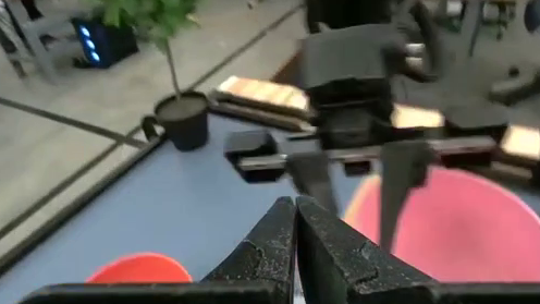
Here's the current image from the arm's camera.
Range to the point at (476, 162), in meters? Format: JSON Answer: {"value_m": 0.237}
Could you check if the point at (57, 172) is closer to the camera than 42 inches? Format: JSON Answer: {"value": false}
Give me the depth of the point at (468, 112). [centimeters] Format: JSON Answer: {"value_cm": 23.7}
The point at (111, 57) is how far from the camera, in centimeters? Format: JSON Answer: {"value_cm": 335.2}
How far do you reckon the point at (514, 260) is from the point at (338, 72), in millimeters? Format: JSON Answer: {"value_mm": 224}
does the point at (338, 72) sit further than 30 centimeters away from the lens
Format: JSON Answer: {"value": false}
